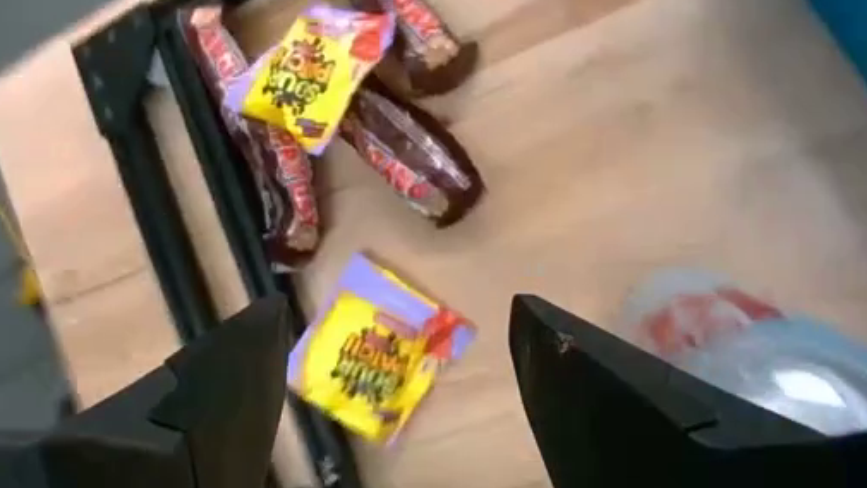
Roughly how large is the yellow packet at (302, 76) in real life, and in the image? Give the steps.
Real size ≈ 6.7 cm
Endpoints: (273, 124), (344, 10)
Apparent size = √((344 − 273)² + (124 − 10)²) = 134 px
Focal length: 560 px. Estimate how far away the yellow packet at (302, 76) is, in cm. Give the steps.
Distance = focal length × real size ÷ apparent size = 560 × 6.7 ÷ 134 = 28.0 cm
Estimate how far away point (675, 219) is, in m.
0.26
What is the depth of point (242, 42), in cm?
32.4
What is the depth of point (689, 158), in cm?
25.8
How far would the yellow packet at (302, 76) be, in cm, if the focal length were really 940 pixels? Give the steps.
Distance = focal length × real size ÷ apparent size = 940 × 6.7 ÷ 134 = 47.0 cm
